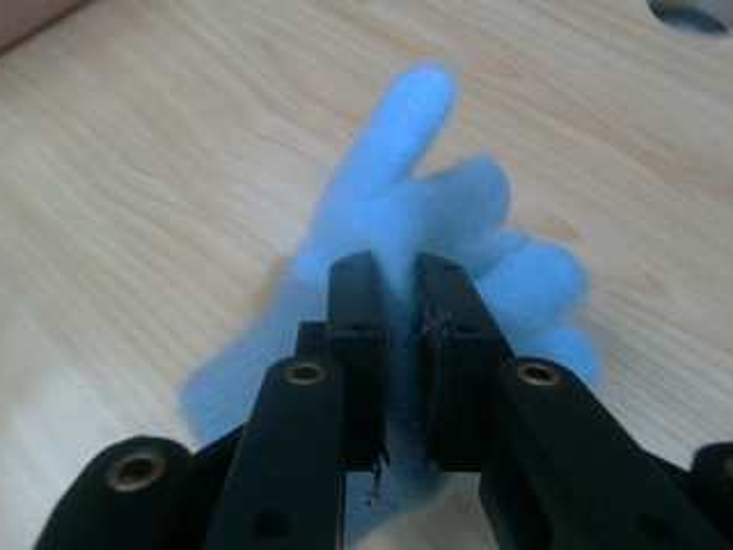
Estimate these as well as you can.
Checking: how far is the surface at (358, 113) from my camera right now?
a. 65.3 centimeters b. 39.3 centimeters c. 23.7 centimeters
c.
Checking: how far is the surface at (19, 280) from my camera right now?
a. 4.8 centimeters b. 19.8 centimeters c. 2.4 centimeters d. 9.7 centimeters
b.
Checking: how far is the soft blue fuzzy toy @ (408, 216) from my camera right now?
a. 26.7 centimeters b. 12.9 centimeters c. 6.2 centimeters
b.
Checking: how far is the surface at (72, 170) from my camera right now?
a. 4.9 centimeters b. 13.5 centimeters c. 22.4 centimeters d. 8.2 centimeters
c.
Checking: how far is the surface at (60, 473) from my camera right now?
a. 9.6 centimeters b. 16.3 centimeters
b.
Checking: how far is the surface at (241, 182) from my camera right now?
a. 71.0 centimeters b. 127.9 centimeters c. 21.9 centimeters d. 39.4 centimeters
c.
